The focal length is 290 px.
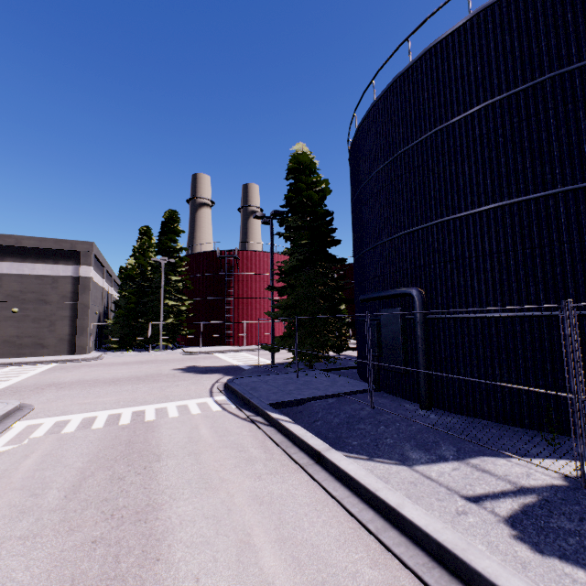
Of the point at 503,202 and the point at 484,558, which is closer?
the point at 484,558

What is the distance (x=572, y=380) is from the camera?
16.7ft

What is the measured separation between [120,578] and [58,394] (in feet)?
41.6

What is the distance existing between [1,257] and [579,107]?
37911 millimetres

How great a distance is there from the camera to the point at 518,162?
803cm

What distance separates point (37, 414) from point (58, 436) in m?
3.10

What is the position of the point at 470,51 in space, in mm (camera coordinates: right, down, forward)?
(5480, -7462, 9062)

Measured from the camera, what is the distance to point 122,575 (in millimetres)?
3514

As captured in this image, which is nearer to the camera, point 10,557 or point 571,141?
point 10,557

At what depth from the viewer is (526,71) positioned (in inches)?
316

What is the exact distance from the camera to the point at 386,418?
8562 millimetres

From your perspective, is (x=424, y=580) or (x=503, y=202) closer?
(x=424, y=580)

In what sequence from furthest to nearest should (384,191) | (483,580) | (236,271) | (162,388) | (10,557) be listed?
(236,271) → (162,388) → (384,191) → (10,557) → (483,580)

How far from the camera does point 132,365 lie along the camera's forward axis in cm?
2152

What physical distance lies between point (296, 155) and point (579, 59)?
548 inches

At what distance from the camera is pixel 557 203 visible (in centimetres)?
745

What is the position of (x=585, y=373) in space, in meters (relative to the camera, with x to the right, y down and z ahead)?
(6.91, 1.89, 6.92)

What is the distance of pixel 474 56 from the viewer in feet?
29.4

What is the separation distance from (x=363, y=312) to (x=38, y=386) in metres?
16.4

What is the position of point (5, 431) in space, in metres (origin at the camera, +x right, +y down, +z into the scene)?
(-8.27, 3.98, 8.41)

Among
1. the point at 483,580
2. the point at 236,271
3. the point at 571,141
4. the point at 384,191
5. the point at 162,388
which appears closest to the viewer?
the point at 483,580

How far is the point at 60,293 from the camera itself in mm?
27562

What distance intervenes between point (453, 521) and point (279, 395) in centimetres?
705
